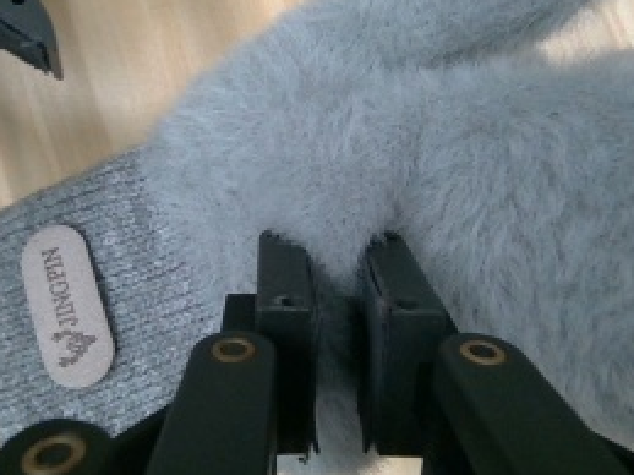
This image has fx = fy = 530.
> How much is the width of the label (centimetres)?
roughly 1.4 centimeters
> Need the label's length. Answer in centimetres.
roughly 3.2 centimeters
